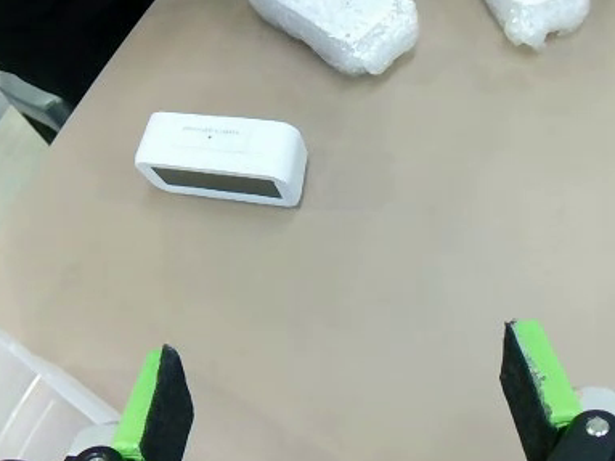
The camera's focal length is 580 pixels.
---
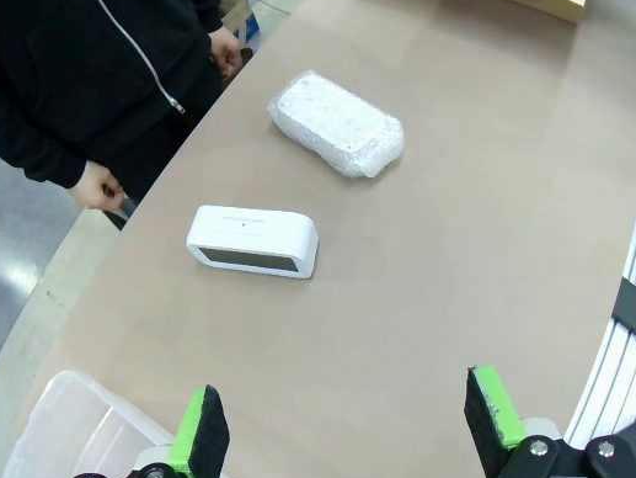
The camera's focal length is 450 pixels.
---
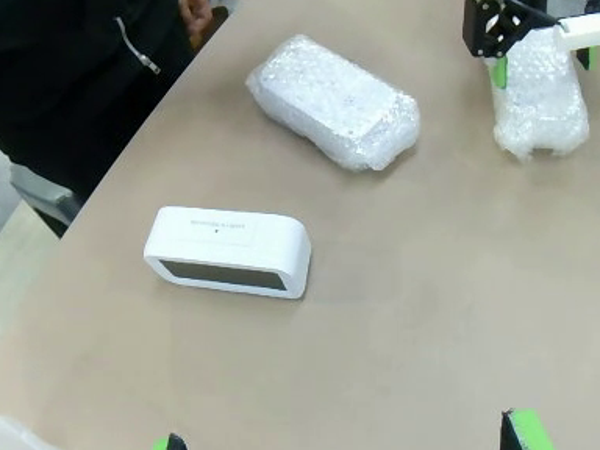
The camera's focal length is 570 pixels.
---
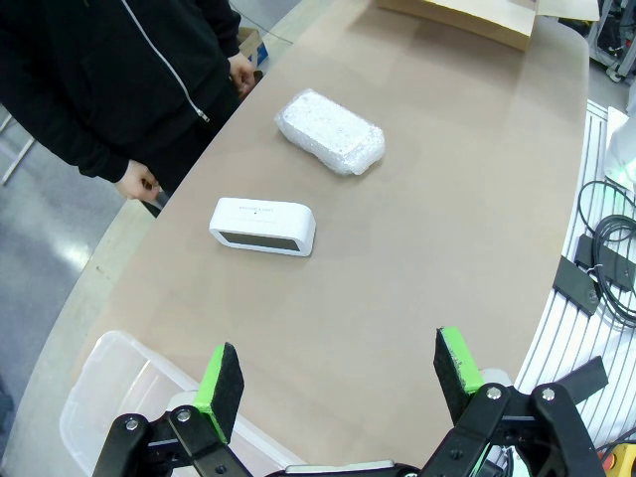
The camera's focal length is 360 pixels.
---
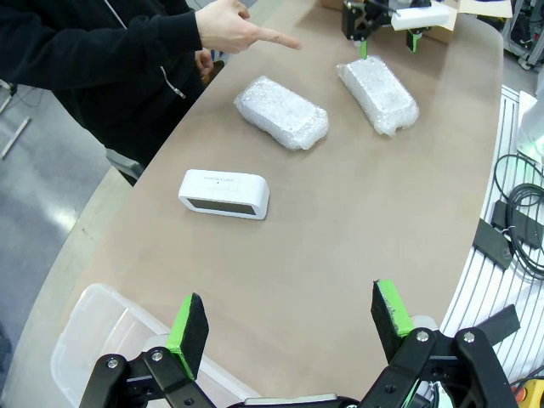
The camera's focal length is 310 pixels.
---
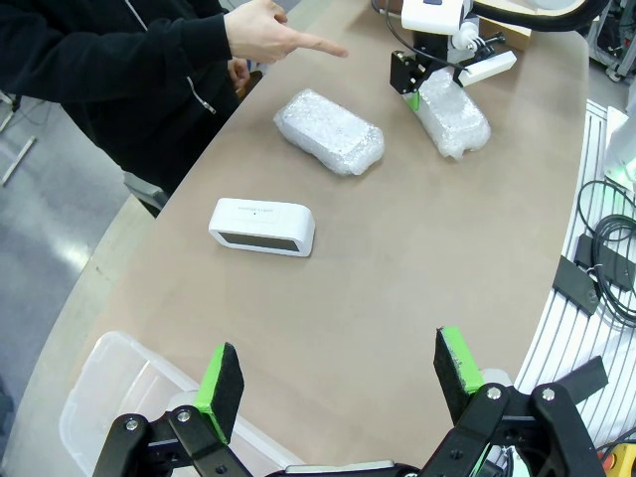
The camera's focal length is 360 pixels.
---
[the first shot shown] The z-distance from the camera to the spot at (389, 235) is 48.0 centimeters.
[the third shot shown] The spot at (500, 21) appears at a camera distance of 44.1 centimeters.
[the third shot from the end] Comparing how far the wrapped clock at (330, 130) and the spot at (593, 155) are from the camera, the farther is the spot at (593, 155).
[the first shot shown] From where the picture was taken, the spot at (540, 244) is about 45.5 centimeters away.
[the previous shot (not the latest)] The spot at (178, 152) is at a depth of 57.7 centimeters.
